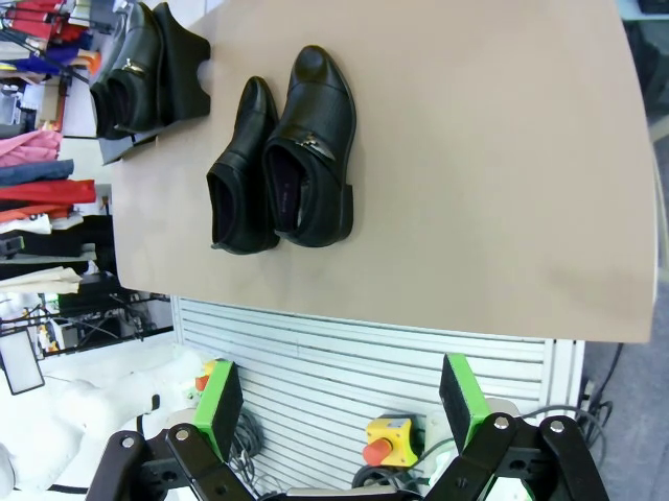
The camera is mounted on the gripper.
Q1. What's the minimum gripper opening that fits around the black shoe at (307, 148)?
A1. ~10.2 cm.

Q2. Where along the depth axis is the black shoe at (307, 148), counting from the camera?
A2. ~41.3 cm.

